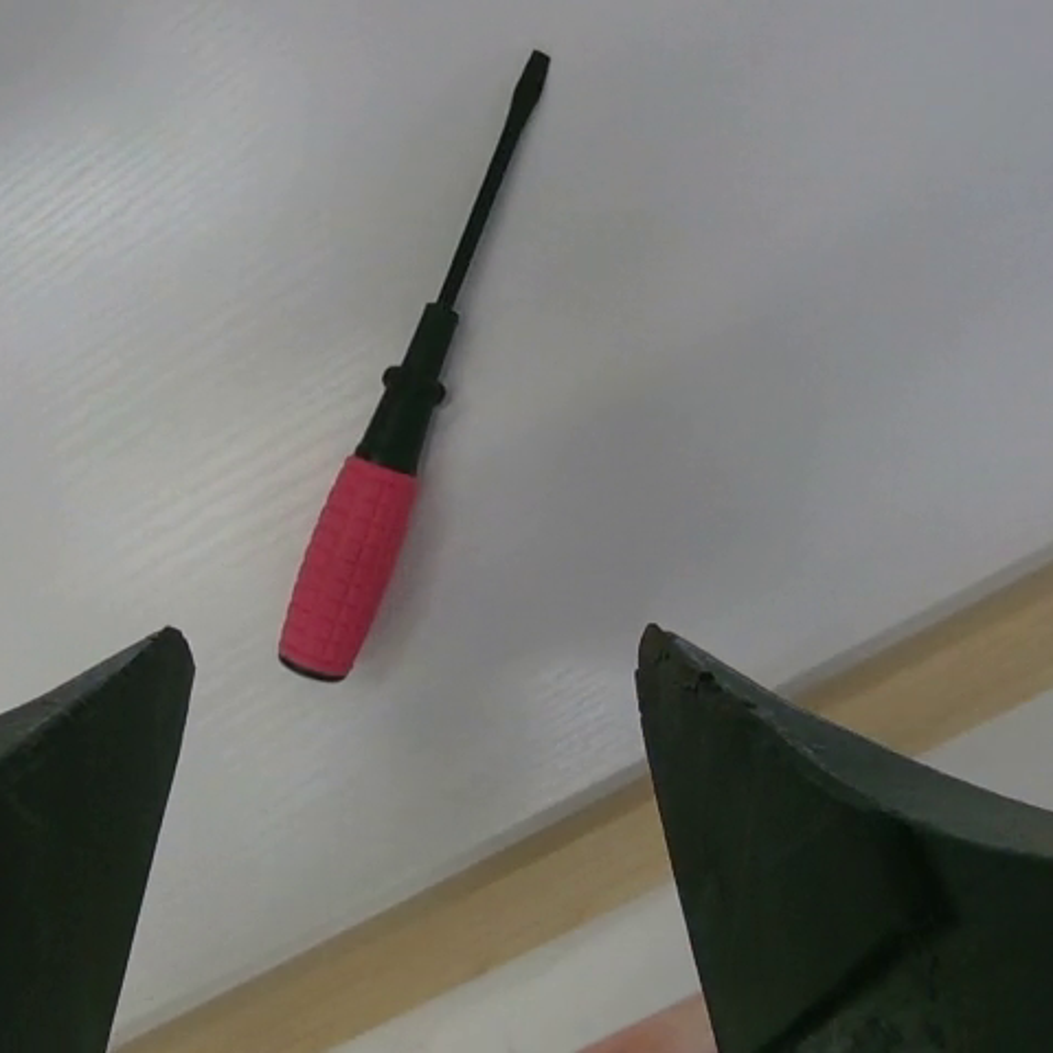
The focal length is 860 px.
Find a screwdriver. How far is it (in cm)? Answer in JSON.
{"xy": [358, 536], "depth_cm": 20.7}
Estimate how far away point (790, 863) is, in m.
0.09
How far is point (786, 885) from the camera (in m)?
0.09
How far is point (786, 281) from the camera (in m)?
0.21
